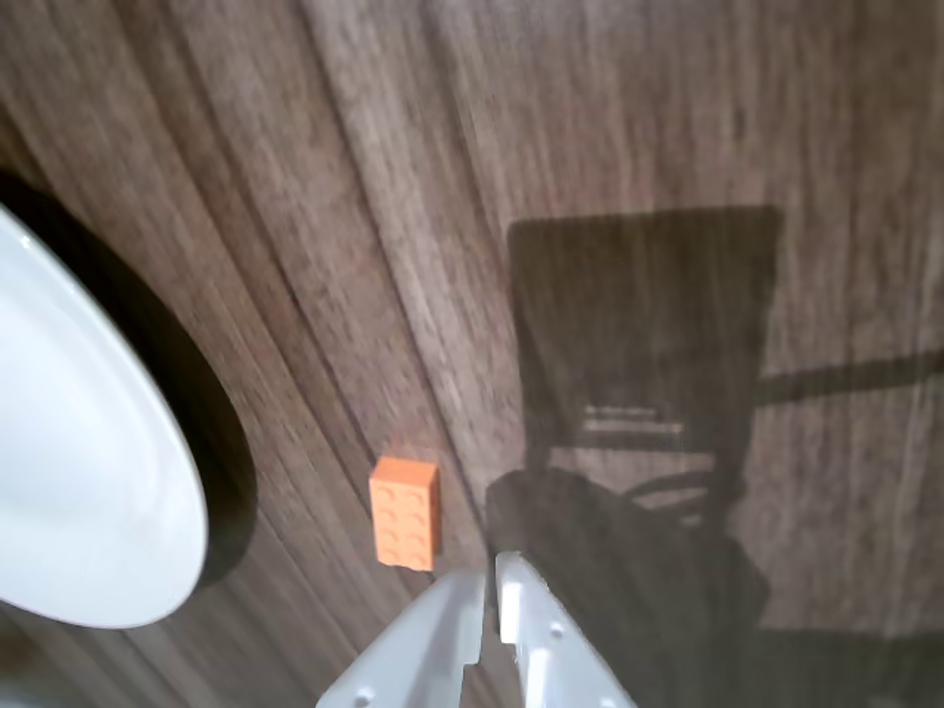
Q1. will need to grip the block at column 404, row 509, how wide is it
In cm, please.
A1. ~2.0 centimeters

